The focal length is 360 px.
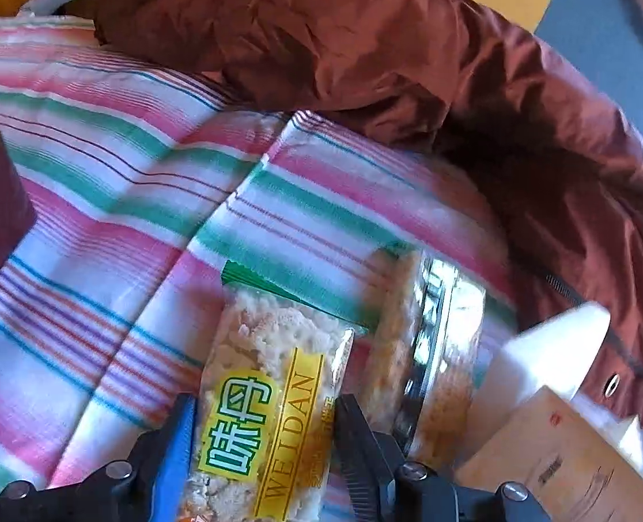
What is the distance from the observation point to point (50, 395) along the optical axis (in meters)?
0.096

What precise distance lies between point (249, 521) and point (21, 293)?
0.450 feet

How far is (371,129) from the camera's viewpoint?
21.4 centimetres

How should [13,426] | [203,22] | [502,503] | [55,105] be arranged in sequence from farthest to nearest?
[55,105] → [203,22] → [13,426] → [502,503]

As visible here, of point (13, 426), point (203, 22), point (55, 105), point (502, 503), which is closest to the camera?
point (502, 503)

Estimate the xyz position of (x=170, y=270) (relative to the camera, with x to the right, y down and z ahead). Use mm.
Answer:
(-62, 3, 137)

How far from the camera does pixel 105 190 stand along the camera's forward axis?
157 mm

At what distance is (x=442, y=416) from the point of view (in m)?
0.126

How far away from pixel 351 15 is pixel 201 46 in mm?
84

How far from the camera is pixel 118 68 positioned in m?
0.202

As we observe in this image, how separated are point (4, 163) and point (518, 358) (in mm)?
218

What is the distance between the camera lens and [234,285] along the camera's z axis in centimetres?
12.4

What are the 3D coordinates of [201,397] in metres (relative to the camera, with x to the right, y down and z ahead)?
(-0.038, 0.044, 0.103)

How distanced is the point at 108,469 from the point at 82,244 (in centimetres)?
11.4

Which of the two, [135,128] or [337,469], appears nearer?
[337,469]

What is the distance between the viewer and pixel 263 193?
171mm

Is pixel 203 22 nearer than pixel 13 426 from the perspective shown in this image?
No

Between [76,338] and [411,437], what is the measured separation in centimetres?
13.5

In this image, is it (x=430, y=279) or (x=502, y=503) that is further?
(x=430, y=279)

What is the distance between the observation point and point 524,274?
189 mm

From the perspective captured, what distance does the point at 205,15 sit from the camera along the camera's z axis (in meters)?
0.147

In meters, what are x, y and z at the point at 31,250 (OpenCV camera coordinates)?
(-0.133, -0.010, 0.125)

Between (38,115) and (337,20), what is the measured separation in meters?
0.194
